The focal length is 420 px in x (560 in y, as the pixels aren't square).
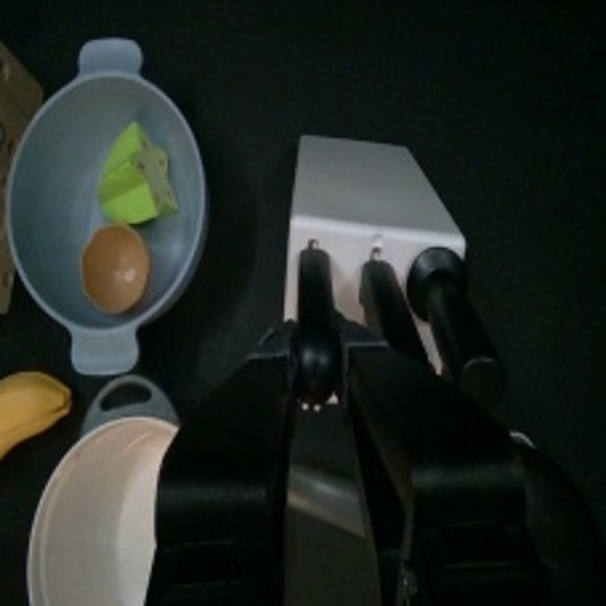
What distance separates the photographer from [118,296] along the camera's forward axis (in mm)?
262

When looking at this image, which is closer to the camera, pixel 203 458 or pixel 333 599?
pixel 203 458

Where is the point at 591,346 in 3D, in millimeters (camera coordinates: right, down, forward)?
(206, 23, 303)

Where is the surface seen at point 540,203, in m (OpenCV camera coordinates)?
(0.174, -0.055, 0.308)

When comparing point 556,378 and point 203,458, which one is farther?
point 556,378

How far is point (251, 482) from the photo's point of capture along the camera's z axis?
0.07 meters

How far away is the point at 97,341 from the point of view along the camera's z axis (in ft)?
0.78

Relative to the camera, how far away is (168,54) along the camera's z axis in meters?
0.31

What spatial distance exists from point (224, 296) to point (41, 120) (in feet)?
0.46

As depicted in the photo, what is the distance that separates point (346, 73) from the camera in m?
0.31

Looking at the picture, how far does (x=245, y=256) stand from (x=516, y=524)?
9.64 inches

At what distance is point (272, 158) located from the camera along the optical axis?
0.996 feet

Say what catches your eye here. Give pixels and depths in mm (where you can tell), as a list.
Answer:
- white pot (99,522): 268 mm
- knife block (376,198)
- blue bowl (115,112): 267 mm
- single banana (3,442): 261 mm

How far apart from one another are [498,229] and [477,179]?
32 millimetres

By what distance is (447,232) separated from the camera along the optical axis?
170mm

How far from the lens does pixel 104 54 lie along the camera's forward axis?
9.96 inches

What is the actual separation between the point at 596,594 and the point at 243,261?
0.27 meters
